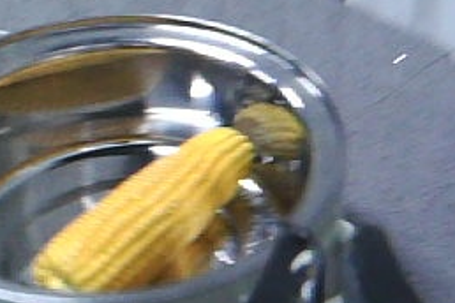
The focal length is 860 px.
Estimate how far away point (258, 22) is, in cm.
82.0
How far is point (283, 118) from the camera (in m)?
0.50
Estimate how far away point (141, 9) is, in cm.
82.0
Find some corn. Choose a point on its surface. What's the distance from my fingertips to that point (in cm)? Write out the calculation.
Where the fingertips would meet: at (332, 288), depth ~ 11.7 cm
Corn: at (119, 247), depth ~ 43.4 cm
Ahead = object depth - fingertip depth = 43.4 - 11.7 = 31.7 cm
Right of the fingertips ~ -10.5 cm
Down from the fingertips ~ 6.5 cm
Distance = sqrt(ahead**2 + right**2 + down**2) = sqrt(31.7**2 + (-10.5)**2 + 6.5**2) = 34.0 cm
